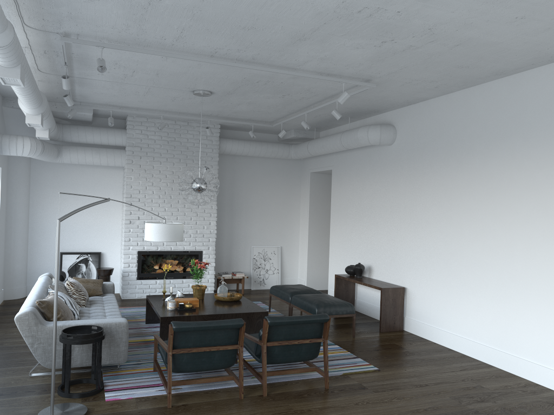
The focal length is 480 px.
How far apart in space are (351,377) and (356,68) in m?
3.25

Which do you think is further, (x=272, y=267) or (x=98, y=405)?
(x=272, y=267)

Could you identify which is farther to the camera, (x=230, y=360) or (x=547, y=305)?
(x=547, y=305)

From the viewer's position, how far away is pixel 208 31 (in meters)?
4.24

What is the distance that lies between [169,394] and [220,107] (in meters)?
4.72

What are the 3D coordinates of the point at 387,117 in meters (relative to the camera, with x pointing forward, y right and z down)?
(7.40, 1.71, -1.39)

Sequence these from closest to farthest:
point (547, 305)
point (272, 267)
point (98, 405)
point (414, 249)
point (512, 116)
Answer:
1. point (98, 405)
2. point (547, 305)
3. point (512, 116)
4. point (414, 249)
5. point (272, 267)

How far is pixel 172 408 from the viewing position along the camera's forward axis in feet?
13.0

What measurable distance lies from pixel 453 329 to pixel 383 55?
11.3 feet

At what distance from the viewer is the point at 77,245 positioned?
28.3 ft

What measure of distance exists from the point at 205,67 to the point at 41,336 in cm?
321

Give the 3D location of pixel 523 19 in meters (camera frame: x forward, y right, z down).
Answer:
(3.76, 1.93, -1.48)

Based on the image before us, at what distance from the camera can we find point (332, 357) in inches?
214

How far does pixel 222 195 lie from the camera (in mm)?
9630

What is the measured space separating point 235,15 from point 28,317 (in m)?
3.19

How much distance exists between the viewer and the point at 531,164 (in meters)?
4.98

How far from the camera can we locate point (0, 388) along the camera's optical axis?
4245 millimetres

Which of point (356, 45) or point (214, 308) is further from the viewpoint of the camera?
point (214, 308)

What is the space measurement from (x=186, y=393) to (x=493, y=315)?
345 centimetres

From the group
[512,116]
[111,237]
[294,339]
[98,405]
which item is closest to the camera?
[98,405]

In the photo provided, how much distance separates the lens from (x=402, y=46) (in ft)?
14.6

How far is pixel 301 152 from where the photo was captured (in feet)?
30.5

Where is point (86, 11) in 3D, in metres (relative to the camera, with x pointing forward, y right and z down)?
(3.89, -1.55, -1.59)
